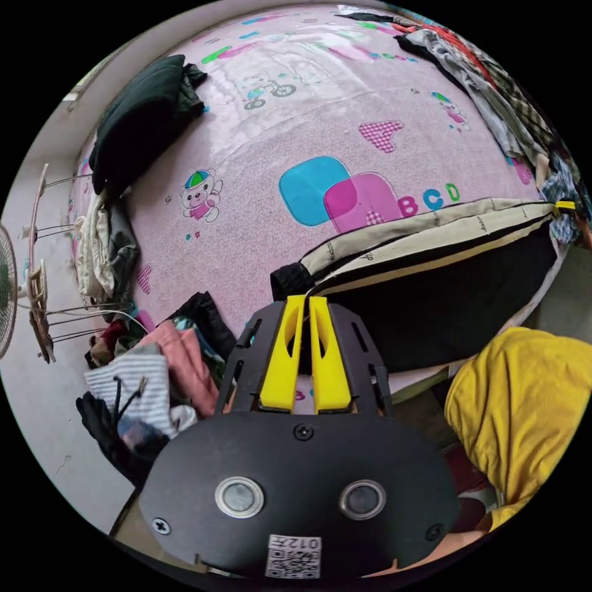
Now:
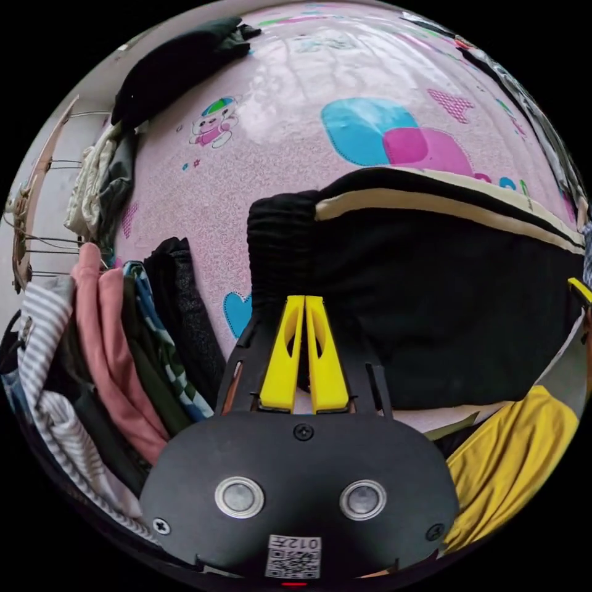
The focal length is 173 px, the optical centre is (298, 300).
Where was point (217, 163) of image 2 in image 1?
[215, 235]
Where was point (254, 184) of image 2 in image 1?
[247, 250]
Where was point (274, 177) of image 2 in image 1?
[259, 244]
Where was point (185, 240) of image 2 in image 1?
[207, 292]
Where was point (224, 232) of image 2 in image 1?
[234, 284]
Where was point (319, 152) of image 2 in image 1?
[284, 221]
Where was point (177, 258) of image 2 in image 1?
[207, 307]
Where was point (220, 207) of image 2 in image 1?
[227, 268]
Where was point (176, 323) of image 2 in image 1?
[217, 348]
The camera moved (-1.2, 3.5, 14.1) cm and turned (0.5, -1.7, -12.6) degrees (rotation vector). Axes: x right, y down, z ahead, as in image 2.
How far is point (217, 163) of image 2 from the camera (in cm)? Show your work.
In image 1: (215, 235)
Lens distortion: too large to triangulate
Estimated depth ~ 19.5 cm
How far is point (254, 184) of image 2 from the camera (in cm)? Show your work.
In image 1: (247, 250)
Lens distortion: too large to triangulate
Estimated depth ~ 19.2 cm
